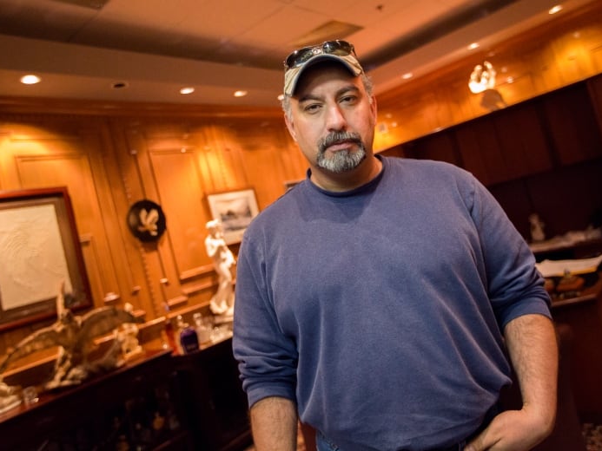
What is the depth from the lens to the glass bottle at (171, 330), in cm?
359.2
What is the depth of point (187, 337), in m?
3.344
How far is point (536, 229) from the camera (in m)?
4.691
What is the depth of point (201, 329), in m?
3.644
